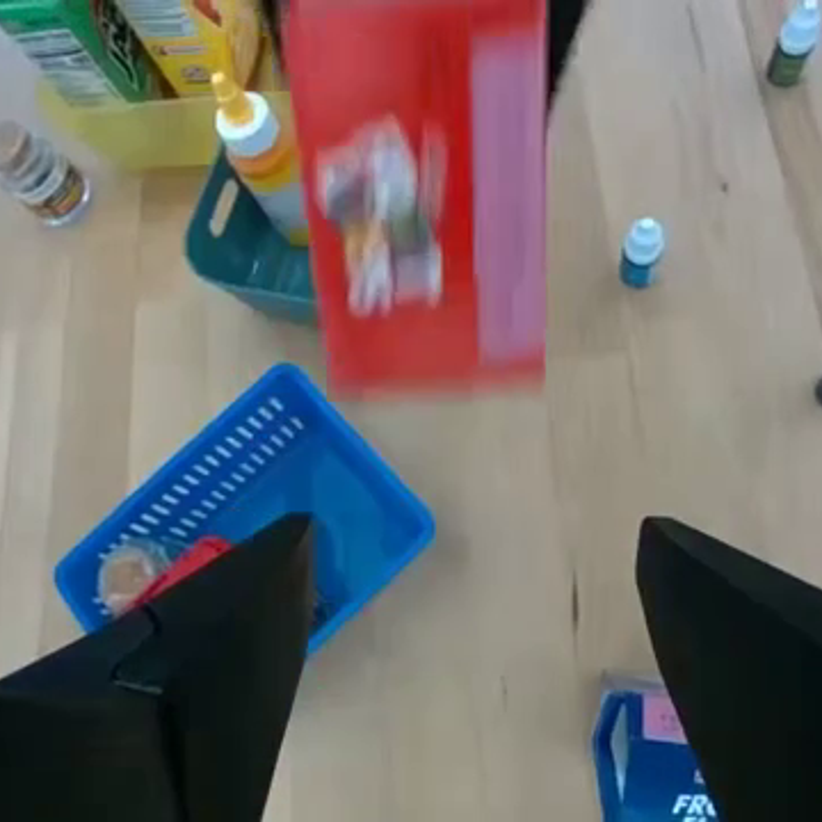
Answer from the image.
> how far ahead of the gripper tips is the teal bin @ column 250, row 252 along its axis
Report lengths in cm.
33.6 cm forward.
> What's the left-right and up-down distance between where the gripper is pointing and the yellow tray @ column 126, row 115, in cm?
I'd say 17.2 cm to the left and 7.5 cm up.
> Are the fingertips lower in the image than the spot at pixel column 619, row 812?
No.
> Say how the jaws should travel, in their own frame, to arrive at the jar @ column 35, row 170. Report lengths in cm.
The move is 23.5 cm to the left, 4.5 cm up and 37.0 cm forward.
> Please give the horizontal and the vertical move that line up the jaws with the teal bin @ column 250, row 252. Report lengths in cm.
You'd go 10.2 cm to the left and 0.0 cm up.
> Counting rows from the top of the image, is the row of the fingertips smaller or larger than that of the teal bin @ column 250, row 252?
The row number is larger for the fingertips.
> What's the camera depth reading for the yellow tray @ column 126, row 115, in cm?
That's 42.2 cm.
